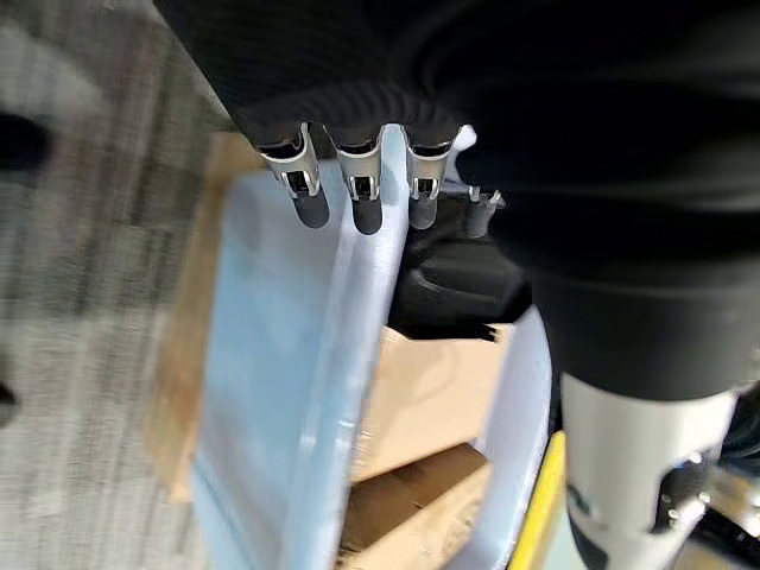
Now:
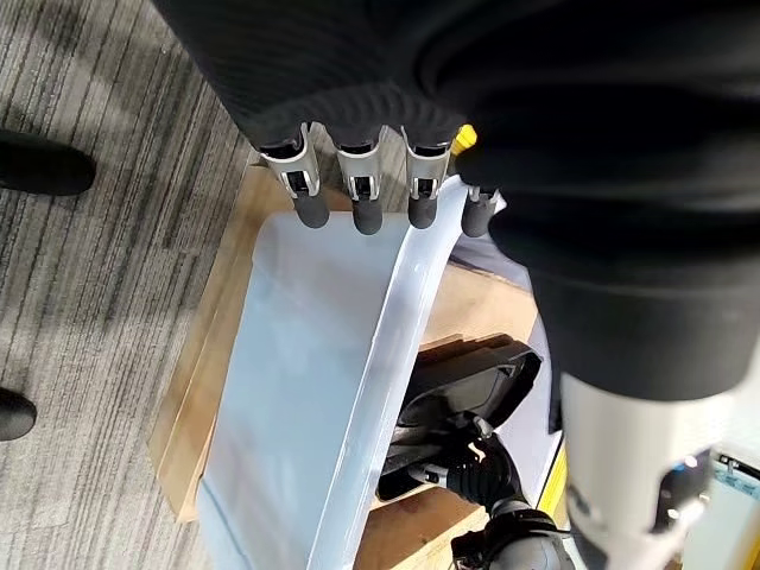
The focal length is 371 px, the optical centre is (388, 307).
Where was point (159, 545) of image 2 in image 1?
[161, 529]
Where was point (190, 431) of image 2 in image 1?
[177, 410]
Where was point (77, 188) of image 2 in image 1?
[30, 161]
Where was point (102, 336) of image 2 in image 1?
[77, 320]
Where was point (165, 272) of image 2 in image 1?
[136, 250]
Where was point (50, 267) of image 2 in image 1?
[11, 248]
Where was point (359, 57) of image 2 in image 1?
on the gripper
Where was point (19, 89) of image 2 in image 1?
out of view
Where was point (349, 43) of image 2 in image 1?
on the gripper
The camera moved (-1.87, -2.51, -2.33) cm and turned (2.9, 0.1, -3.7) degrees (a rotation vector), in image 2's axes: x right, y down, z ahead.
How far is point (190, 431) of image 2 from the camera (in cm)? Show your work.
Match in image 1: (177, 410)
Lens distortion: small
Corrected for the turn = (177, 410) rotated by (-2.9, -0.1, 3.7) degrees = (166, 416)
Parallax in x = 166 − 190 = -24 px
Pixels from centre = 166 − 388 = -222 px
Depth = (focal length × move right − pixels from centre × move ahead) ÷ parallax = (371 × (-1.87) − (-222) × (-2.33)) ÷ (-24) = (-693.77 − 517.26) ÷ (-24) = -1211.03 ÷ (-24) = 50.5 cm
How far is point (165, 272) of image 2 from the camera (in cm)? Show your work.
Match in image 1: (136, 250)
Lens distortion: small
Corrected for the turn = (136, 250) rotated by (-2.9, -0.1, 3.7) degrees = (141, 253)
Parallax in x = 141 − 165 = -24 px
Pixels from centre = 141 − 388 = -247 px
Depth = (focal length × move right − pixels from centre × move ahead) ÷ parallax = (371 × (-1.87) − (-247) × (-2.33)) ÷ (-24) = (-693.77 − 575.51) ÷ (-24) = -1269.28 ÷ (-24) = 52.9 cm
